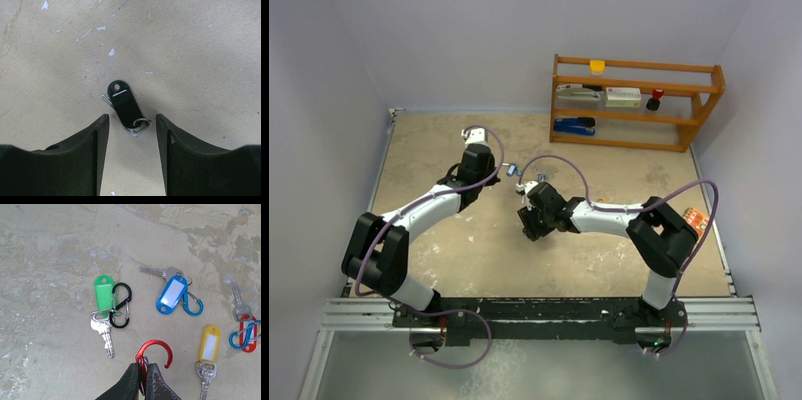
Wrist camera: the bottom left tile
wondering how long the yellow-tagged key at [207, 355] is My estimate is 0.044 m.
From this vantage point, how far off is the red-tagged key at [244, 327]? About 0.290 m from the camera.
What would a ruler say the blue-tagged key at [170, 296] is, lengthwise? Somewhere around 0.049 m.
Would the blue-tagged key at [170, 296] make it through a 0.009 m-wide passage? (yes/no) No
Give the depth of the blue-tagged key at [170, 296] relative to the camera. Looks like 0.266 m.
